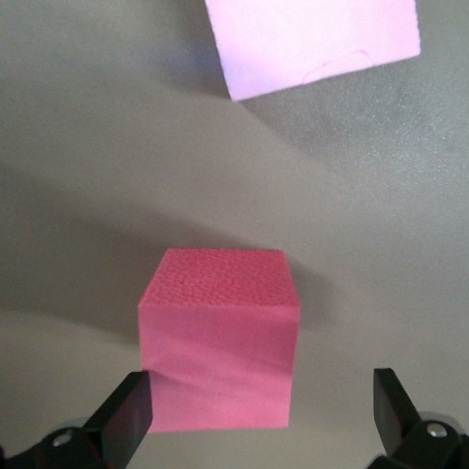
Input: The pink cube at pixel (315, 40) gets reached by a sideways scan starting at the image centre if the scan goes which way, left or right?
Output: right
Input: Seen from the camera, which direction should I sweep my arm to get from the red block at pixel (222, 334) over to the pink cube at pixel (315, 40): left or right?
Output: right
